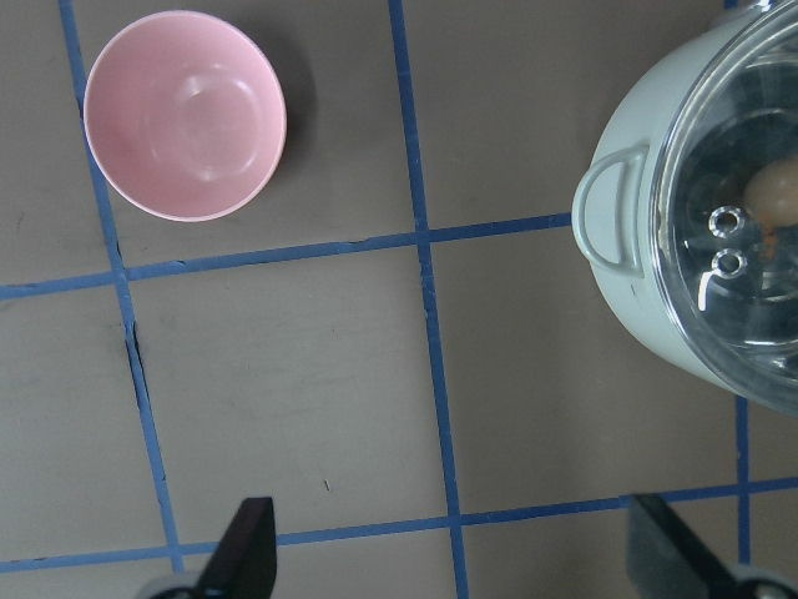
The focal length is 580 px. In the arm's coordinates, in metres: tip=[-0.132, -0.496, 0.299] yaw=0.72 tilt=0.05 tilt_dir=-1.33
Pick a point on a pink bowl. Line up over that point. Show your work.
Pink bowl: at (183, 105)
Spot straight below the gripper: (427, 317)
Offset right in the image ≈ -0.178 m
Offset up in the image ≈ 0.161 m
Image right, in the arm's axes = (cos(yaw), sin(yaw)) = (cos(0.72), sin(0.72)) = (0.752, 0.659)
Image up, in the arm's axes = (-sin(yaw), cos(yaw)) = (-0.659, 0.752)
Move = offset right × image right + offset up × image up = -0.178 × (0.752, 0.659) + 0.161 × (-0.659, 0.752) = (-0.240, 0.004) m
New position = tip + move = (-0.132, -0.496) + (-0.240, 0.004) = (-0.372, -0.492) m
Distance to move = √((-0.240)² + 0.004²) = 0.240 m
Lined up before the move (within 0.02 m)? 0.240 ≥ 0.02, so no
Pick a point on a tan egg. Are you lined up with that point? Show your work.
Tan egg: at (771, 192)
Spot straight below the gripper: (427, 317)
Offset right in the image ≈ 0.229 m
Offset up in the image ≈ 0.093 m
Image right, in the arm's axes = (cos(yaw), sin(yaw)) = (cos(0.72), sin(0.72)) = (0.752, 0.659)
Image up, in the arm's axes = (-sin(yaw), cos(yaw)) = (-0.659, 0.752)
Move = offset right × image right + offset up × image up = 0.229 × (0.752, 0.659) + 0.093 × (-0.659, 0.752) = (0.111, 0.221) m
New position = tip + move = (-0.132, -0.496) + (0.111, 0.221) = (-0.021, -0.275) m
Distance to move = √(0.111² + 0.221²) = 0.247 m
Lined up (within 0.02 m)? 0.247 ≥ 0.02, so no
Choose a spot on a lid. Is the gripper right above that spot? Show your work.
Lid: at (725, 219)
Spot straight below the gripper: (427, 317)
Offset right in the image ≈ 0.205 m
Offset up in the image ≈ 0.076 m
Image right, in the arm's axes = (cos(yaw), sin(yaw)) = (cos(0.72), sin(0.72)) = (0.752, 0.659)
Image up, in the arm's axes = (-sin(yaw), cos(yaw)) = (-0.659, 0.752)
Move = offset right × image right + offset up × image up = 0.205 × (0.752, 0.659) + 0.076 × (-0.659, 0.752) = (0.104, 0.192) m
New position = tip + move = (-0.132, -0.496) + (0.104, 0.192) = (-0.028, -0.304) m
Distance to move = √(0.104² + 0.192²) = 0.218 m
Lined up (within 0.02 m)? 0.218 ≥ 0.02, so no
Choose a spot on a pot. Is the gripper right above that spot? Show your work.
Pot: at (700, 171)
Spot straight below the gripper: (427, 317)
Offset right in the image ≈ 0.186 m
Offset up in the image ≈ 0.108 m
Image right, in the arm's axes = (cos(yaw), sin(yaw)) = (cos(0.72), sin(0.72)) = (0.752, 0.659)
Image up, in the arm's axes = (-sin(yaw), cos(yaw)) = (-0.659, 0.752)
Move = offset right × image right + offset up × image up = 0.186 × (0.752, 0.659) + 0.108 × (-0.659, 0.752) = (0.069, 0.204) m
New position = tip + move = (-0.132, -0.496) + (0.069, 0.204) = (-0.063, -0.292) m
Distance to move = √(0.069² + 0.204²) = 0.215 m
Lined up (within 0.02 m)? 0.215 ≥ 0.02, so no
